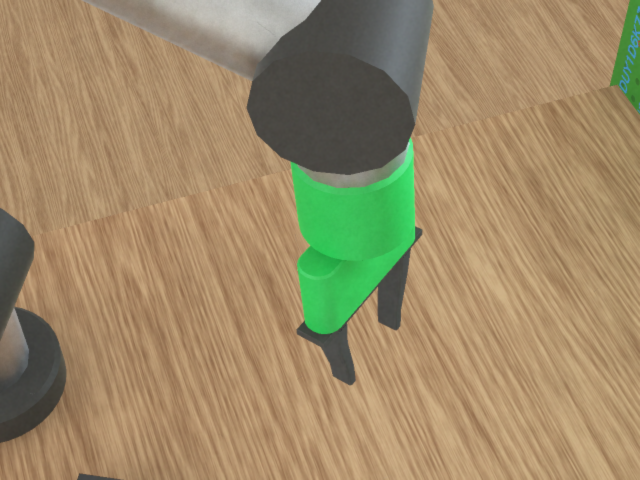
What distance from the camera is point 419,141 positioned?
1.163 metres

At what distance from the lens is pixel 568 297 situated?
1040 millimetres

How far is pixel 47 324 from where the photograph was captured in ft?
3.240

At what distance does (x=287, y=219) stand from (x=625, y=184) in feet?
1.045

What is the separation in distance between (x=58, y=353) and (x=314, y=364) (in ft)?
0.686

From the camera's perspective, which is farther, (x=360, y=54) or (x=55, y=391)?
(x=55, y=391)

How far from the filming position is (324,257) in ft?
2.435

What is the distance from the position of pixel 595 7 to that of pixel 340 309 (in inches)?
71.80

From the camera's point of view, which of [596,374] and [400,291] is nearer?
[400,291]

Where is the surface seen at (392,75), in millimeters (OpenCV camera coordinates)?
(37, -83, 606)

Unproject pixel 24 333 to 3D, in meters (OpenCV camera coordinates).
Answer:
(-0.241, 0.076, 0.979)

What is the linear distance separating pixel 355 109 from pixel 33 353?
45.1 cm

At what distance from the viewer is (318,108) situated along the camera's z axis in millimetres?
629

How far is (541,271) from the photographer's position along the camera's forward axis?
1058 mm

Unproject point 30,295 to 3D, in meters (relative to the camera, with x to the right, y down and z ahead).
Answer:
(-0.253, 0.048, 1.048)

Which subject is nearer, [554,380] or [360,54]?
[360,54]

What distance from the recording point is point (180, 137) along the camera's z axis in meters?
2.203

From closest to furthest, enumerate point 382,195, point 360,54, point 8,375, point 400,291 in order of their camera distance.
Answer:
point 360,54, point 382,195, point 400,291, point 8,375

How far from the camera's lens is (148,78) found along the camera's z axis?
2307mm

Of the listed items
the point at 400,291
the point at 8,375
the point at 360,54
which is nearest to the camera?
the point at 360,54

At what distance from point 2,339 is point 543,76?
5.221ft

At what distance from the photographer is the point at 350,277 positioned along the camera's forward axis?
756 mm

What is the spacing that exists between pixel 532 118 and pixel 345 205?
1.738ft
